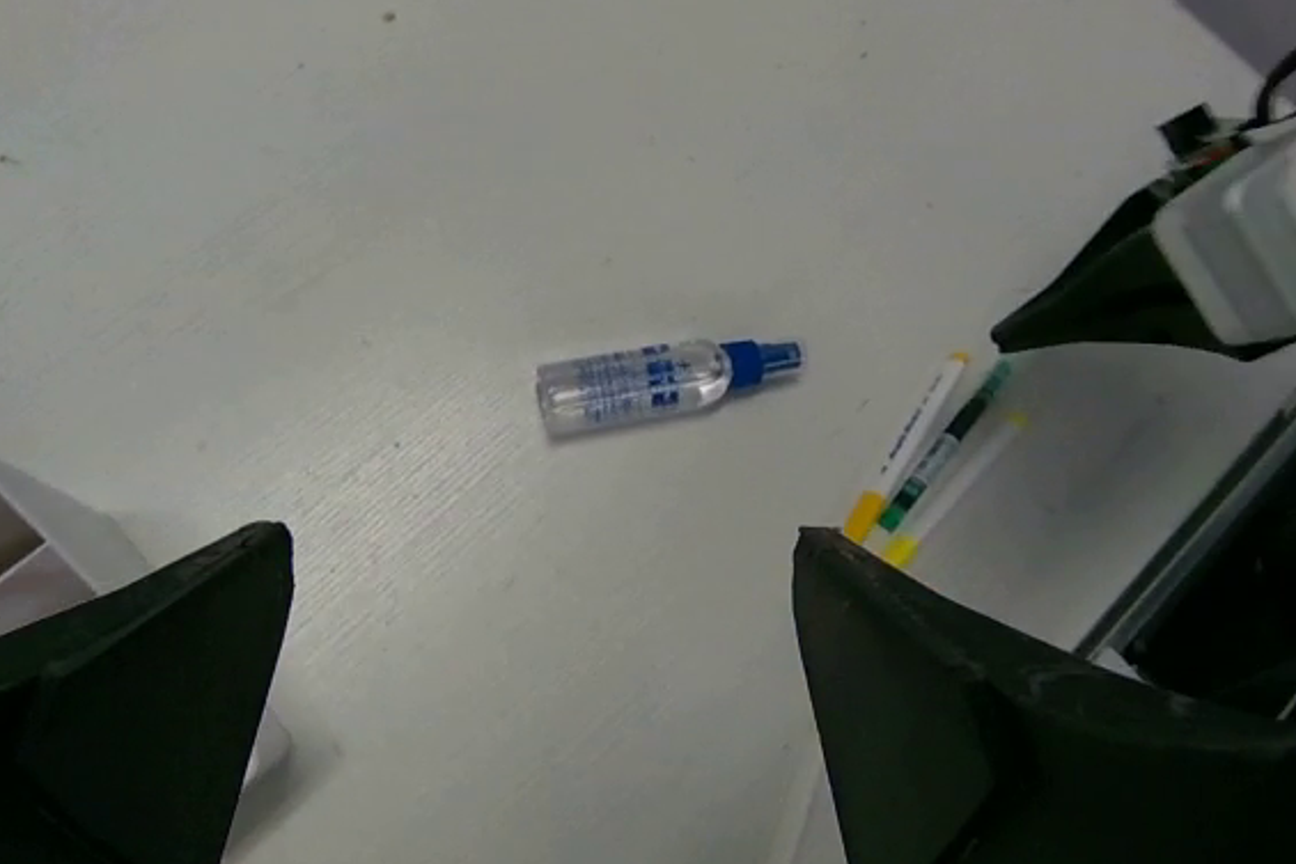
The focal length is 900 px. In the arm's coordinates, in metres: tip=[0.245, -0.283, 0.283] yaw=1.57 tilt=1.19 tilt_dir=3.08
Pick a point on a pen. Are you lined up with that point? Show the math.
Pen: at (916, 429)
Spot straight below the gripper: (477, 656)
Error right in the picture ≈ 0.215 m
Error up in the picture ≈ 0.113 m
Picture right, in the arm's axes = (cos(yaw), sin(yaw)) = (cos(1.57), sin(1.57)) = (0.001, 1.000)
Picture up, in the arm's axes = (-sin(yaw), cos(yaw)) = (-1.000, 0.001)
Move = error right × picture right + error up × picture up = 0.215 × (0.001, 1.000) + 0.113 × (-1.000, 0.001) = (-0.113, 0.215) m
Goal = tip + move = (0.245, -0.283) + (-0.113, 0.215) = (0.132, -0.068) m
Length of the move = √((-0.113)² + 0.215²) = 0.243 m
Lined up (within 0.02 m)? 0.243 ≥ 0.02, so no
